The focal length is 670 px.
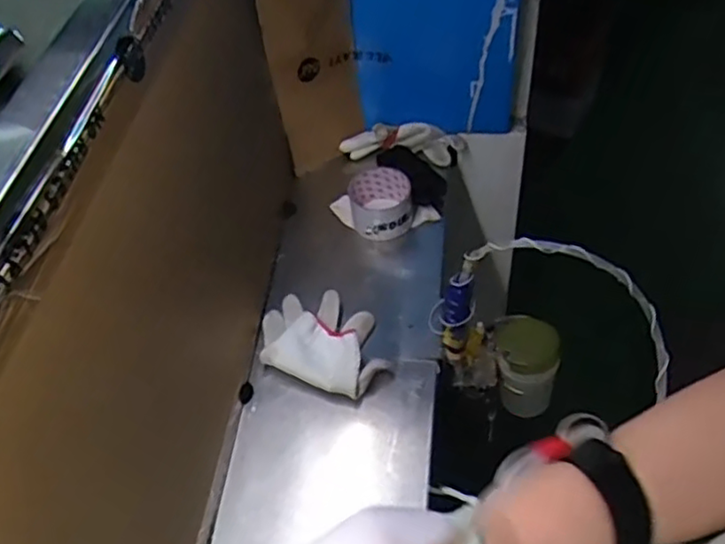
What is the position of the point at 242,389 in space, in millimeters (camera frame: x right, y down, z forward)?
(-135, 132, 757)

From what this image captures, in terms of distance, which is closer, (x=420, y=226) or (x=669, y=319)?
(x=420, y=226)

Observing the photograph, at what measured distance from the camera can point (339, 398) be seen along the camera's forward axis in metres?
0.730

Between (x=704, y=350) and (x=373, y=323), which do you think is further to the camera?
(x=704, y=350)

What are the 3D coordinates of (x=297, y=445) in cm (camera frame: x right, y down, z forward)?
(-6.9, 18.3, 71.1)

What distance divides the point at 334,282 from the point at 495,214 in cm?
33.1

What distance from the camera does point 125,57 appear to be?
498 mm

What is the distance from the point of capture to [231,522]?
0.656m

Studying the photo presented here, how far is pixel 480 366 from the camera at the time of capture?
2.672 ft

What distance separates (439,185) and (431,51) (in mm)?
175

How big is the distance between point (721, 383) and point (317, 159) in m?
0.683

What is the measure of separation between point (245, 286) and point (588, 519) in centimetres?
56.0

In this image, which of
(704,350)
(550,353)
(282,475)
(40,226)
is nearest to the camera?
(40,226)

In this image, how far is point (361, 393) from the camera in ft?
2.399

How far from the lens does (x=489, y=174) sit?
1.002 m

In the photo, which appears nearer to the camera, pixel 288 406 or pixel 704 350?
pixel 288 406

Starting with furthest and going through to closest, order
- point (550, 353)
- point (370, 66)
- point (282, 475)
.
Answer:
point (370, 66), point (550, 353), point (282, 475)

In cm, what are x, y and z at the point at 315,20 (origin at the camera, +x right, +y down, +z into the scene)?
(-5.5, -29.8, 79.7)

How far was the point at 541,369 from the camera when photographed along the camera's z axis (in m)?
0.766

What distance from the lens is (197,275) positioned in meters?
0.758

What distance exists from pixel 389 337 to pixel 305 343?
0.322ft

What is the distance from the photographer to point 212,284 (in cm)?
76.9

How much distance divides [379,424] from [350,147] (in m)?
0.425
